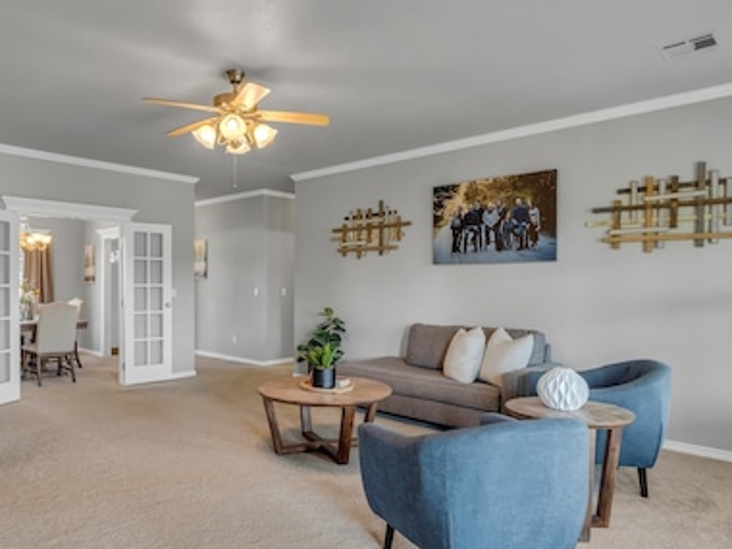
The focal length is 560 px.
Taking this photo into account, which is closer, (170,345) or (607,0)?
(607,0)

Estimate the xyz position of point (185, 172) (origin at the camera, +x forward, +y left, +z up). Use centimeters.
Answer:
(663, 221, 123)

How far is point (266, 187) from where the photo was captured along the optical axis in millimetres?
7861

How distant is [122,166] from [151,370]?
2.43 metres

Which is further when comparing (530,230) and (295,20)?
(530,230)

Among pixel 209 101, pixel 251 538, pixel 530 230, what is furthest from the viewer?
pixel 530 230

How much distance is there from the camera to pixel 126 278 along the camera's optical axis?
618 centimetres

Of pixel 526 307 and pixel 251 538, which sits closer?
pixel 251 538

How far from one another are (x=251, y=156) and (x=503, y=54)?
10.3ft

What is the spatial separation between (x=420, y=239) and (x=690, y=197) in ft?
7.46

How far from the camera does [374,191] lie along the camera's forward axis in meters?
6.18

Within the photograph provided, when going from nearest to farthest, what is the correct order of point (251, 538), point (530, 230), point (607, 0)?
point (251, 538) → point (607, 0) → point (530, 230)

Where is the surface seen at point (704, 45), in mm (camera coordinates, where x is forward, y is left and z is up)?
(3564, -1878, 1281)

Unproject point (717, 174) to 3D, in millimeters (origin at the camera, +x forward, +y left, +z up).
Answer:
(4309, -2398, 673)

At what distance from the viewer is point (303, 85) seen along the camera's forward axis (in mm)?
3875

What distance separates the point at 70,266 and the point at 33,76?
6.50 meters

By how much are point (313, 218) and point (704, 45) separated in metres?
4.13

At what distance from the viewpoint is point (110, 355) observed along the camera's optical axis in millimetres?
8564

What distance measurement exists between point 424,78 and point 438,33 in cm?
65

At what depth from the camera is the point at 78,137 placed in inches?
195

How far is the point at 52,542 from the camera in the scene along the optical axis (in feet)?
7.65

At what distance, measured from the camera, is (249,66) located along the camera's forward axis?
3.48m

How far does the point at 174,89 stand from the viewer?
380 centimetres
